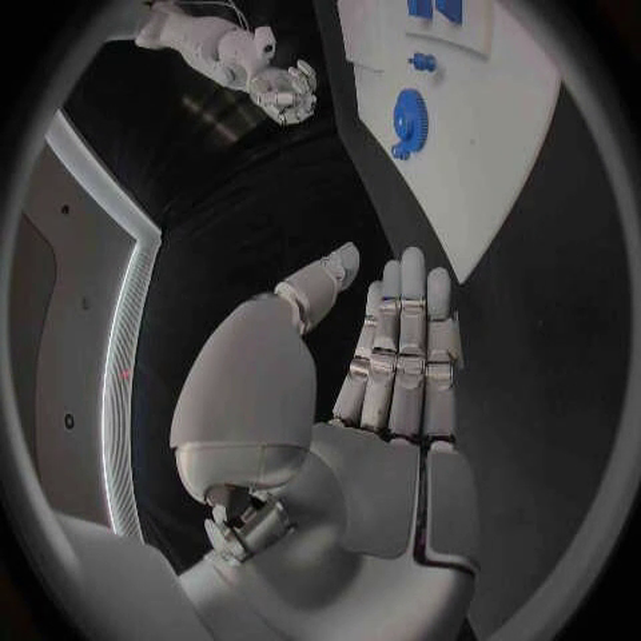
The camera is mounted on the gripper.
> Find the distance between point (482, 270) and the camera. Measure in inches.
5.2 in.
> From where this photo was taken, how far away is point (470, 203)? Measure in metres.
0.119 m.
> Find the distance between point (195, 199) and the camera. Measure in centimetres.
139.0 cm.
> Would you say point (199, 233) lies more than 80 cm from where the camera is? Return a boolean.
True
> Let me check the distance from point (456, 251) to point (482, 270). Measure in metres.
0.039 m.
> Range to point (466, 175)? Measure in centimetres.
11.0 cm.
